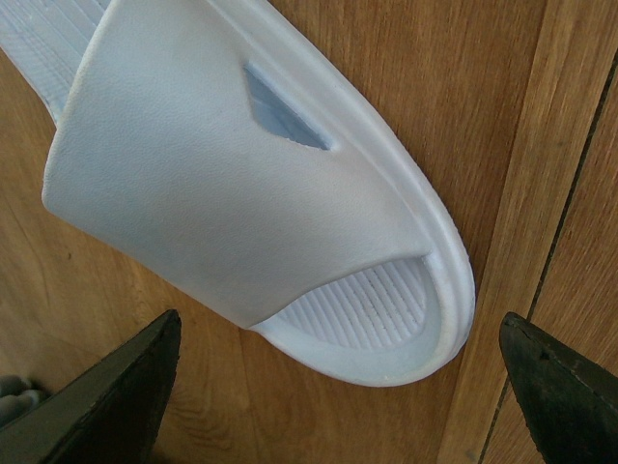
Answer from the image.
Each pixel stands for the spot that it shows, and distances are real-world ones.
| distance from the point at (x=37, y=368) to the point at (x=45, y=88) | 0.307 m |
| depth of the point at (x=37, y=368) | 0.344 m |
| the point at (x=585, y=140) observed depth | 0.094 m |
